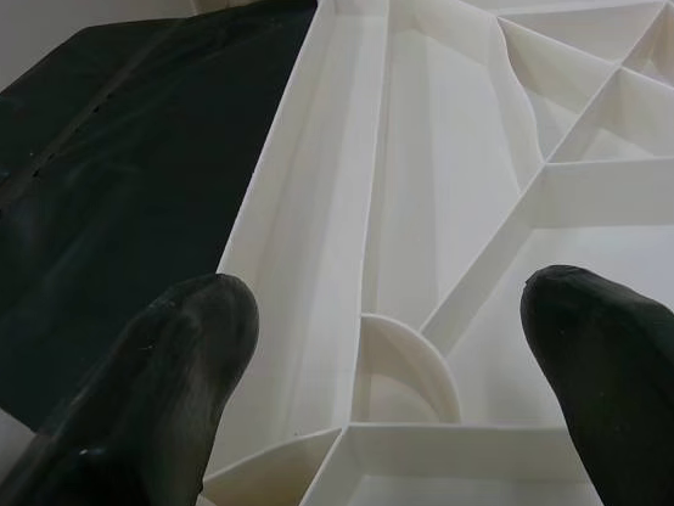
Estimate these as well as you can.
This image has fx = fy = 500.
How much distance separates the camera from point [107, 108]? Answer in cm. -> approx. 35.5cm
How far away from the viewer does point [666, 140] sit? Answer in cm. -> approx. 19.7cm
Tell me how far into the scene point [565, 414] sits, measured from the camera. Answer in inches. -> approx. 3.4in
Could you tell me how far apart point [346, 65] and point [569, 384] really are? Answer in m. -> approx. 0.253m
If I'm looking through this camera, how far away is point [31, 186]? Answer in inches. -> approx. 11.7in
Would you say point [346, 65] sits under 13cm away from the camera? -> no
